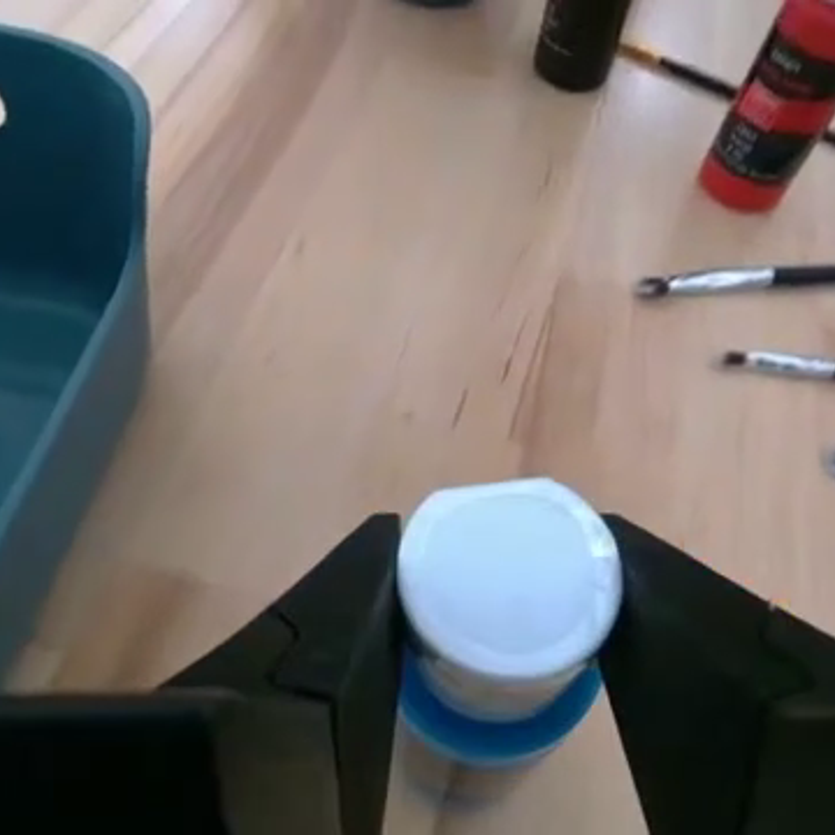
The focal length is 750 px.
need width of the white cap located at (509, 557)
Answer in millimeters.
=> 26
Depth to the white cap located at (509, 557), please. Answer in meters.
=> 0.09
